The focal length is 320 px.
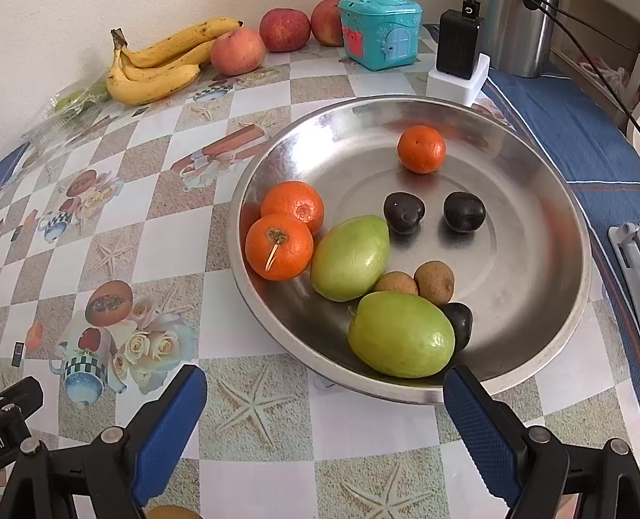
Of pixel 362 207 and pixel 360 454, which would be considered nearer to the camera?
pixel 360 454

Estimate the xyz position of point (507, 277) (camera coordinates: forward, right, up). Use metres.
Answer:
(0.181, 0.121, -0.010)

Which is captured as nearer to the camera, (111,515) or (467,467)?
(111,515)

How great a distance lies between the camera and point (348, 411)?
6.06 inches

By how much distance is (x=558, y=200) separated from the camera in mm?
177

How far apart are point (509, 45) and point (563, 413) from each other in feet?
1.42

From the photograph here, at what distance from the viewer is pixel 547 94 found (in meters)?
0.30

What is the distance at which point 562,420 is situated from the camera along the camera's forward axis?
129 mm

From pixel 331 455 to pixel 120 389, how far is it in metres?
0.14

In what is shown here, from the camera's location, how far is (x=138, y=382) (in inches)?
6.81

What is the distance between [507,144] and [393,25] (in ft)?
0.63

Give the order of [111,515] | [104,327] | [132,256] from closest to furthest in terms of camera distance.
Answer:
[111,515] → [104,327] → [132,256]

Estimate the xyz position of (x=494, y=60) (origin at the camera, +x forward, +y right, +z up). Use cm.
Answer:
(32.6, 23.4, 27.5)

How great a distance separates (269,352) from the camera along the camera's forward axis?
17.7 centimetres

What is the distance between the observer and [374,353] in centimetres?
13.5

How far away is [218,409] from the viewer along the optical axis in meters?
0.16

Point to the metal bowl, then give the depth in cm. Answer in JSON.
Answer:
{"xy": [581, 257], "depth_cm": 14.8}

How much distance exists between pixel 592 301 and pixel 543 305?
0.06 metres
